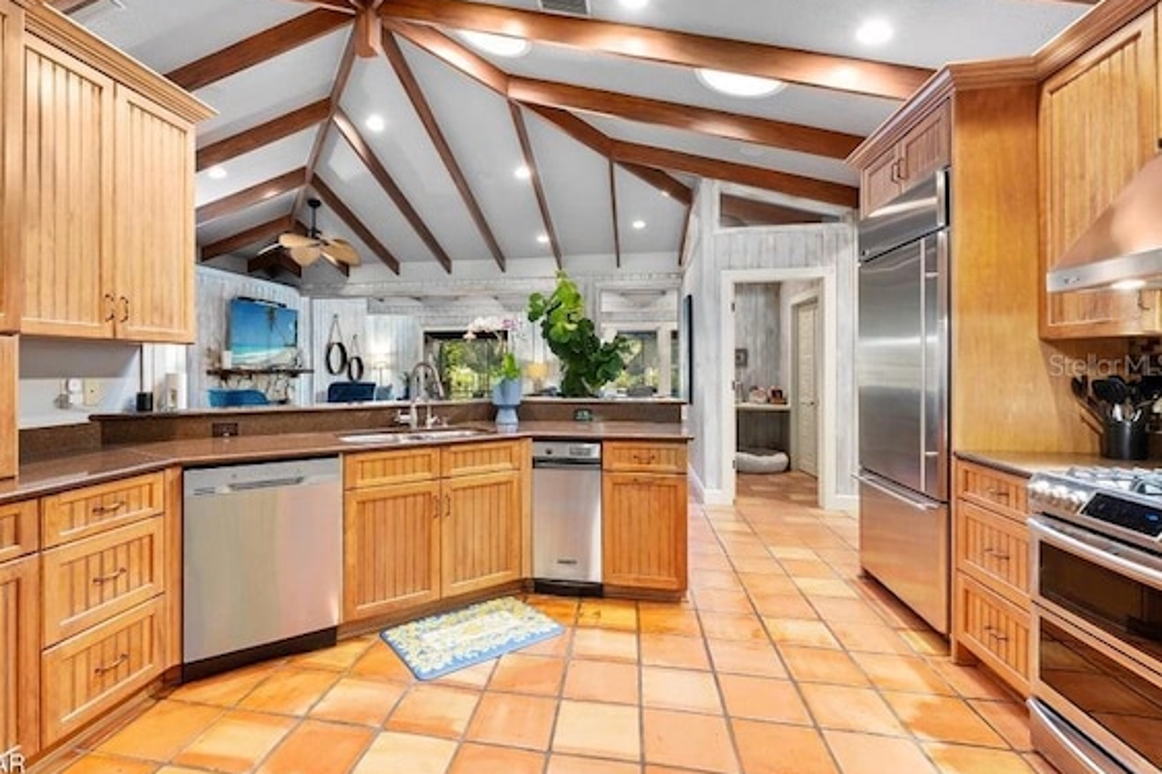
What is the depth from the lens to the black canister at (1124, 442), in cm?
216.2
